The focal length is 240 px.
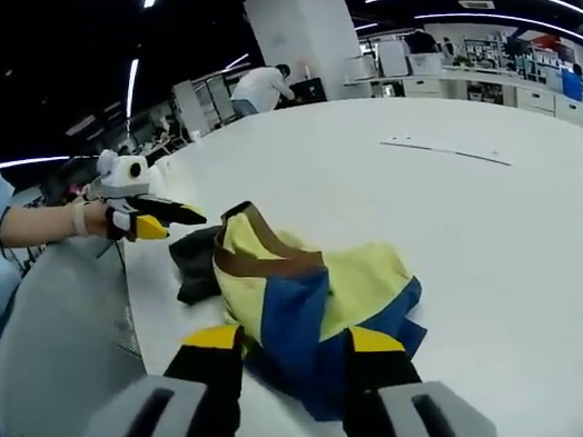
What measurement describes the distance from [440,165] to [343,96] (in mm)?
2662

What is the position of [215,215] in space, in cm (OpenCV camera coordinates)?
(-14.3, -0.6, 42.6)

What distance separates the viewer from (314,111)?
1.075 m

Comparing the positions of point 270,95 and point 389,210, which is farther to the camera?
point 270,95

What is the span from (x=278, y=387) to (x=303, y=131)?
2.450 ft

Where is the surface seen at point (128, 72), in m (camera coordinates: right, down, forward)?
(-3.247, -2.917, 3.152)

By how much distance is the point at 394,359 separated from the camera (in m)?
0.073

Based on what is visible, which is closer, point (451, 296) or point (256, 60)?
point (451, 296)

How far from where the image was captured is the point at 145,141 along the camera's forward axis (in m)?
4.919

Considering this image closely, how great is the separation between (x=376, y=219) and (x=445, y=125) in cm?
44.3

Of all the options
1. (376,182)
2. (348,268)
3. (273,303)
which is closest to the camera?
(273,303)

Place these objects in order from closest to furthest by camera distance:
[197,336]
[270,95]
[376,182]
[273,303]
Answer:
1. [197,336]
2. [273,303]
3. [376,182]
4. [270,95]

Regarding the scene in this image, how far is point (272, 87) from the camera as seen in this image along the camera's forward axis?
2.030 metres

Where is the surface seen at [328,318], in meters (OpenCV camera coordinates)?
(0.028, 0.076, 0.165)

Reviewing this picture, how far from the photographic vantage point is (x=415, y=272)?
199 millimetres

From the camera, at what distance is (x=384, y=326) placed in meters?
0.145

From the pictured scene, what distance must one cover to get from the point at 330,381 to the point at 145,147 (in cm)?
613.3

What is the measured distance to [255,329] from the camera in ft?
0.486

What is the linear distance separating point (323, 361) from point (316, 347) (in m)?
0.010

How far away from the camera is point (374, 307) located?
16.5 centimetres

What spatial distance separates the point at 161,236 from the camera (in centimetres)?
22.4

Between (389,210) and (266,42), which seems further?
(266,42)

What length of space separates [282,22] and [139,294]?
3.253 meters
